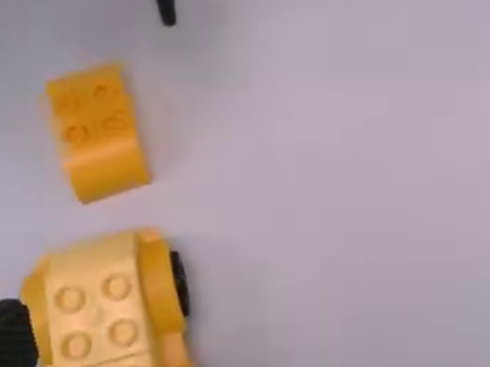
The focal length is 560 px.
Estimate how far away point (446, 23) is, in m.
0.303
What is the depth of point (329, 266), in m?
0.244
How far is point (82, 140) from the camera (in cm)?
23.6
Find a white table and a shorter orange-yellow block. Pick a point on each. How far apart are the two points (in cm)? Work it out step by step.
White table: pixel (410, 132), depth ≈ 27.4 cm
Shorter orange-yellow block: pixel (99, 132), depth ≈ 23.8 cm
Gap in the image plane ≈ 13.9 cm
Depth gap = 27.4 − 23.8 = 3.6 cm
Straight-line distance = √(gap in the image plane² + depth gap²) = √(13.9² + 3.6²) = 14.4 cm
